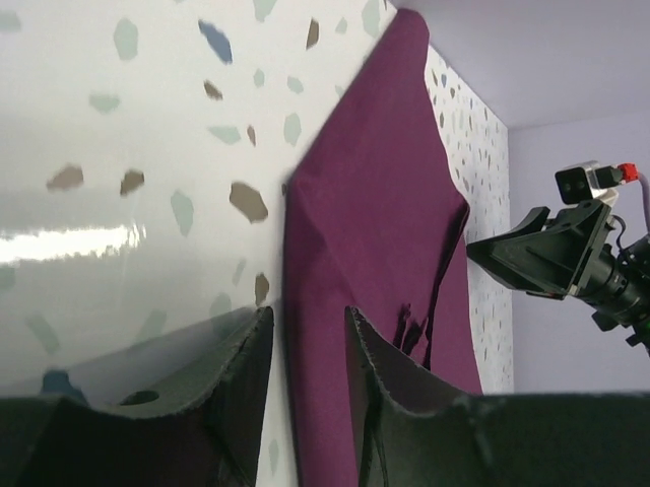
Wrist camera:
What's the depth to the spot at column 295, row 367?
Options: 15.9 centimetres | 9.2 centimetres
15.9 centimetres
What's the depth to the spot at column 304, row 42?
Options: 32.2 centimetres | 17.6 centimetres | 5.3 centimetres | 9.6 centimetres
17.6 centimetres
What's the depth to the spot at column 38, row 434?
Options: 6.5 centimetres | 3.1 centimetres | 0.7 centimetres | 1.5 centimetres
3.1 centimetres
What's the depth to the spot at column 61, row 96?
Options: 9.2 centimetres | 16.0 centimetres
9.2 centimetres
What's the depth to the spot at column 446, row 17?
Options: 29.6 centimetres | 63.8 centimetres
29.6 centimetres
